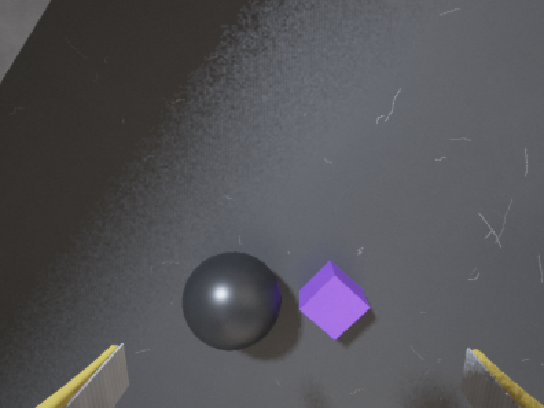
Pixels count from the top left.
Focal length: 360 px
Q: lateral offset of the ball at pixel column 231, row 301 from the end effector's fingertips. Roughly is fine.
38 mm to the left
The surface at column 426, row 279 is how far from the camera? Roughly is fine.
274 mm
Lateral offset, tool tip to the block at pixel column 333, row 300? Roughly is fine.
25 mm to the right
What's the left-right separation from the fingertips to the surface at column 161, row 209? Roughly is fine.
99 mm to the left
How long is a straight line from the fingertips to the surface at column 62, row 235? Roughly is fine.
242 mm
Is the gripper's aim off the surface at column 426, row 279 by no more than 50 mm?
no
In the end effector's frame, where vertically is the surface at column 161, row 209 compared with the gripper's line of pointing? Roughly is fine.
20 mm up
